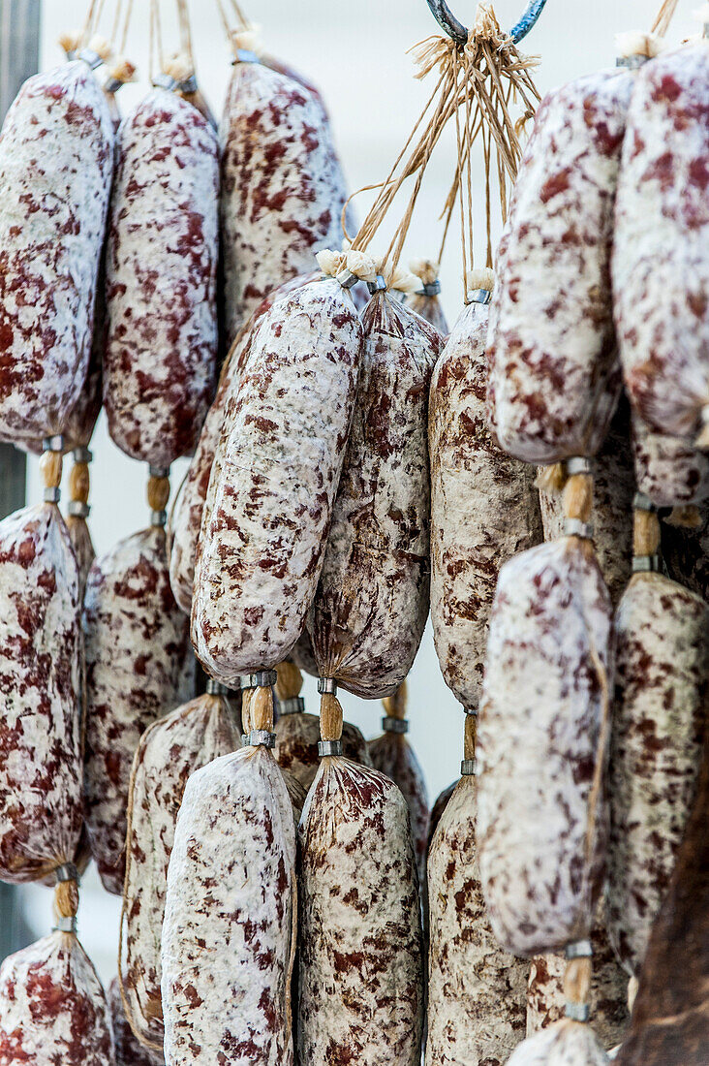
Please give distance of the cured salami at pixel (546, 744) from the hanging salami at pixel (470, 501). approximately 13.7 cm
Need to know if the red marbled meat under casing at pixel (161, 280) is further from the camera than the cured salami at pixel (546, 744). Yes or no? yes
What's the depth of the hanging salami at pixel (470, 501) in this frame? approximately 64.9 cm
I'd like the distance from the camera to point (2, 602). approximately 71.1 cm
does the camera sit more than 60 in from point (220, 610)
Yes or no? no
